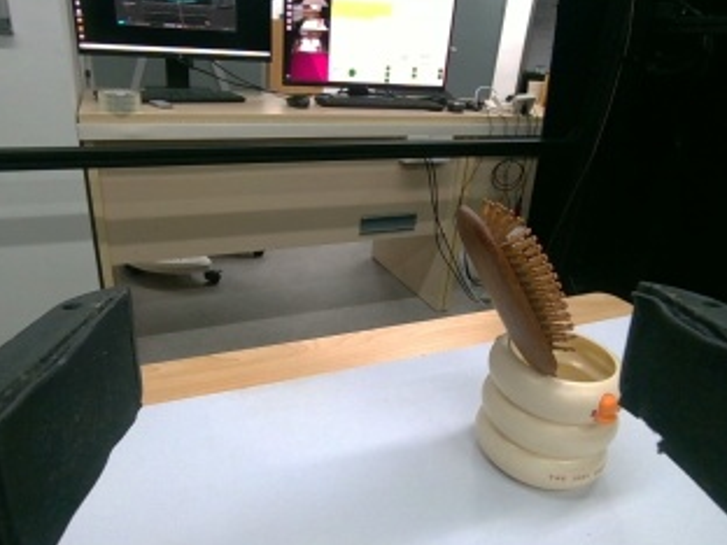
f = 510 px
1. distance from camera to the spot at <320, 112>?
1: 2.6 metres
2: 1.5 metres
2: 1.5 metres
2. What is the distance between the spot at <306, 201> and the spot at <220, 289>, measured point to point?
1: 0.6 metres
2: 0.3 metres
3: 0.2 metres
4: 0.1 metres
1: 0.6 metres
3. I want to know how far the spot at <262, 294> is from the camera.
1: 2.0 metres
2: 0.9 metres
1: 2.0 metres
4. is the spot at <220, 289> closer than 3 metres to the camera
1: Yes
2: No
1: Yes
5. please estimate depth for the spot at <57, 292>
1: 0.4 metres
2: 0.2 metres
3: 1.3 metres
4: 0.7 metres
3: 1.3 metres
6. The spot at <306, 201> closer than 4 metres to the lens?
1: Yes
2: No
1: Yes
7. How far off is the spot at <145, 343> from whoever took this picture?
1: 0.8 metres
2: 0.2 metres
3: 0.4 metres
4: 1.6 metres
4: 1.6 metres
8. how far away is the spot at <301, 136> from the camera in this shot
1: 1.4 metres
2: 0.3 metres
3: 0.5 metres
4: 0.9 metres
1: 1.4 metres
